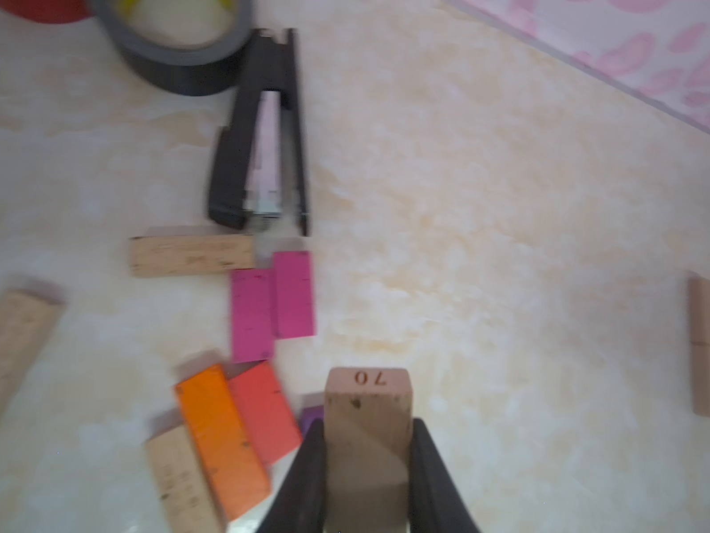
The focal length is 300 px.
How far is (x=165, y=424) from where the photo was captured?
8.02 inches

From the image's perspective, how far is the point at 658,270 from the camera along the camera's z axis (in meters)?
0.35

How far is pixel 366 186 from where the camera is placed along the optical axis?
0.27 meters

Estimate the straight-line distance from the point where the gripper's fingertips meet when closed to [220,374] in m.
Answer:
0.14

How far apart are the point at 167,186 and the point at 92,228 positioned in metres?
0.05

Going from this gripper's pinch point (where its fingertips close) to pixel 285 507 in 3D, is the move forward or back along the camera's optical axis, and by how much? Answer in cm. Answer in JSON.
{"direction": "back", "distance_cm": 3.2}

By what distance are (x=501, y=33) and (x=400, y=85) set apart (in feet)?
0.52

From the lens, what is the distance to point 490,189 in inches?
11.81

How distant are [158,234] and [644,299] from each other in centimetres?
49.6

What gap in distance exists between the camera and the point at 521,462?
0.27m

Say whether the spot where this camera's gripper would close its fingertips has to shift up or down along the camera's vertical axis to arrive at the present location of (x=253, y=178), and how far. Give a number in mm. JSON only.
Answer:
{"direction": "up", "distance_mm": 109}

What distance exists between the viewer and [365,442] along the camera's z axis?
0.08 metres

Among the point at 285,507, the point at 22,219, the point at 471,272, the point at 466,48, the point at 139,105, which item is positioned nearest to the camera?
the point at 285,507

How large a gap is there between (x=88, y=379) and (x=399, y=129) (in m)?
0.30

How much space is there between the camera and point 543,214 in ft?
1.03

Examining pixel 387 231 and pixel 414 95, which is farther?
pixel 414 95

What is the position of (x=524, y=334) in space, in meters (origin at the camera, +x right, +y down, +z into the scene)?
(0.167, 0.062, 0.286)

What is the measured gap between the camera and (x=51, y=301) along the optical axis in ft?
0.64

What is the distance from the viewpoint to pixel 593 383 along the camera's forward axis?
0.30 m

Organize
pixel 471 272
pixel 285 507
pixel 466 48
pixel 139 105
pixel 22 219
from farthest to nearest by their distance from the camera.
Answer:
1. pixel 466 48
2. pixel 471 272
3. pixel 139 105
4. pixel 22 219
5. pixel 285 507

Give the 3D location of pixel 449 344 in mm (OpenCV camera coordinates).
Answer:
(85, 65, 264)

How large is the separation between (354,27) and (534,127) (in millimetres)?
219

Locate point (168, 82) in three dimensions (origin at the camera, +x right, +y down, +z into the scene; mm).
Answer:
(-136, -127, 224)

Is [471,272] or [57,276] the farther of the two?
[471,272]

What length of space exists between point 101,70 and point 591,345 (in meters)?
0.49

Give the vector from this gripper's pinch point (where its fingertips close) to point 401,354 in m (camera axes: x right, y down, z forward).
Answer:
(0.035, 0.020, 0.156)

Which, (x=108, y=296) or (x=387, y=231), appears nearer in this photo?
(x=108, y=296)
